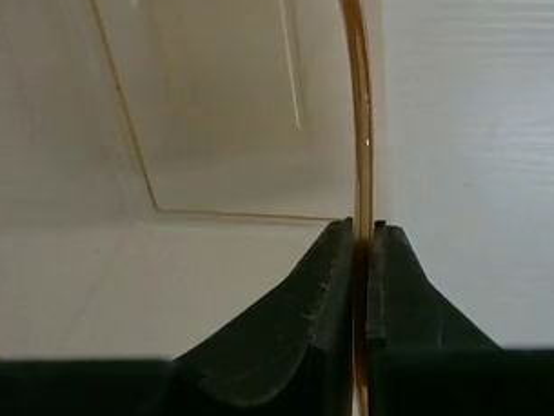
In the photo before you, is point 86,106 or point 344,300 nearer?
point 344,300

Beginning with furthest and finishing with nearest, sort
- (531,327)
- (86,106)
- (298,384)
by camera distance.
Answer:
1. (531,327)
2. (86,106)
3. (298,384)

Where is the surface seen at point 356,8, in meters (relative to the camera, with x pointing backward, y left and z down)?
(-0.187, -0.021, -0.054)

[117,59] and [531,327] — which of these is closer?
[117,59]

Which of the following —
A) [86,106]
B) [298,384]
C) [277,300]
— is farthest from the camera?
[86,106]

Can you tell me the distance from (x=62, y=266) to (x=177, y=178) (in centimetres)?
4.8

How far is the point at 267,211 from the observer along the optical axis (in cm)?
22.1

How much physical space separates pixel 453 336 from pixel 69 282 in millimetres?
176

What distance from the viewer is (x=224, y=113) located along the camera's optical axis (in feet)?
0.674

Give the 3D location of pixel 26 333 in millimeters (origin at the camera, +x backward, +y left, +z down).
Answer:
(-248, 79, 40)

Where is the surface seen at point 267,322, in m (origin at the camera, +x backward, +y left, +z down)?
(-0.092, 0.001, 0.014)

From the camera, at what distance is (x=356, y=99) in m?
0.202

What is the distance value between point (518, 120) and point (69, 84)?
0.419 feet

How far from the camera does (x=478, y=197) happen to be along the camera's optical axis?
0.218m

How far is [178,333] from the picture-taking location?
0.246 m

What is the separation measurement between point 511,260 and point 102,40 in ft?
0.469

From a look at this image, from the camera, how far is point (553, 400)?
3.2cm

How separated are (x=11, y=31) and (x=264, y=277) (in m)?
0.102

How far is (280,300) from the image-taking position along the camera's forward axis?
10.0cm

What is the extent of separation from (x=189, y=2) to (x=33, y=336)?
125 millimetres

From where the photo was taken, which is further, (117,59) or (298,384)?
(117,59)

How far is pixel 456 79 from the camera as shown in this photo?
0.197 m

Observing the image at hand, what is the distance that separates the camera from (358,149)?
0.689 feet
